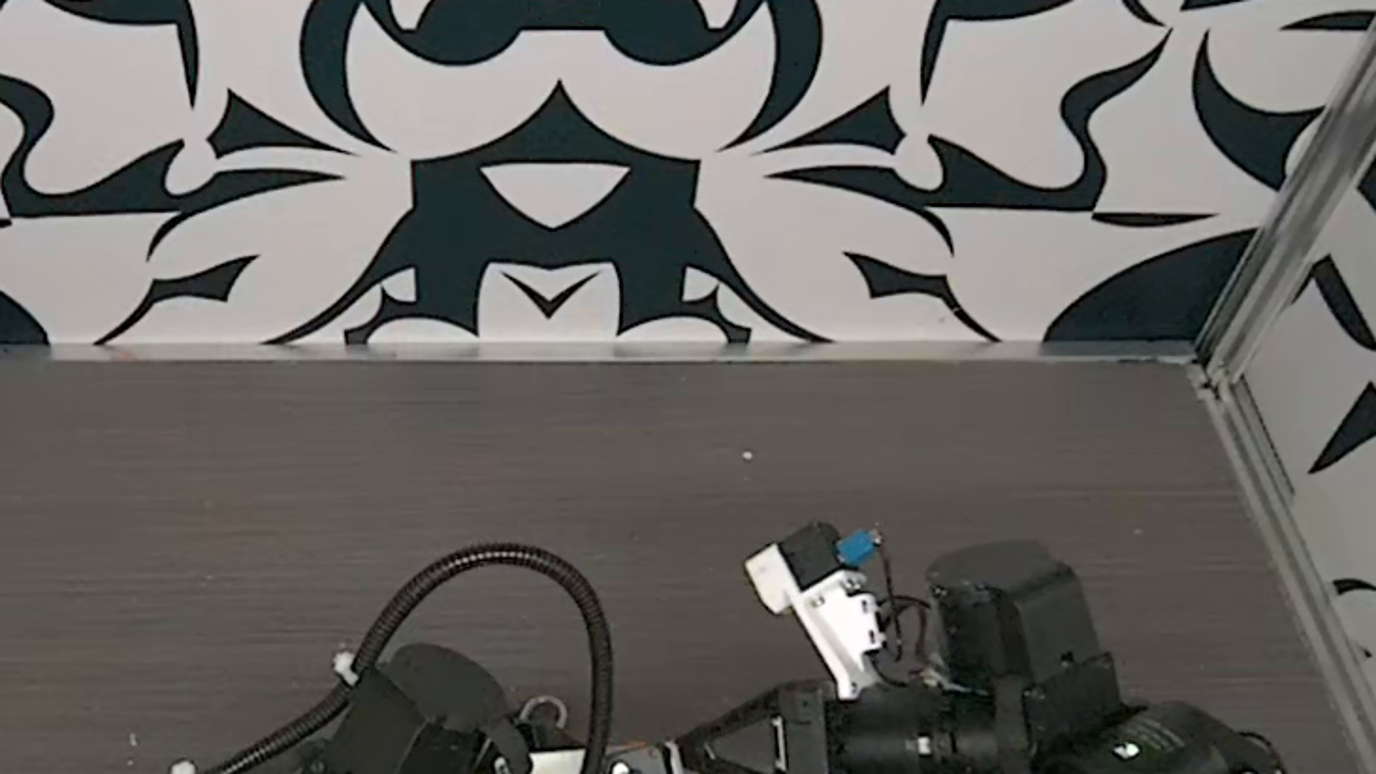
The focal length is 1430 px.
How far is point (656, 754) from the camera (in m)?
0.68
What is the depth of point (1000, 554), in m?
0.66
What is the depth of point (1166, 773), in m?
0.59
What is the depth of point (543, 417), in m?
1.25
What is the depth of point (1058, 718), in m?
0.64
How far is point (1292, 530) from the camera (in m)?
1.20
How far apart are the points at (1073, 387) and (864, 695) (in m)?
0.66
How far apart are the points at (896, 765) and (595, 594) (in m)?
0.19
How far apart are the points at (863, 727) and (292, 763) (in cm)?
28.0
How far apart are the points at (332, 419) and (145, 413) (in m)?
0.16
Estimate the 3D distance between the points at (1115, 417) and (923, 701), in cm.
67.7
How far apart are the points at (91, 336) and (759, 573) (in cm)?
75.4
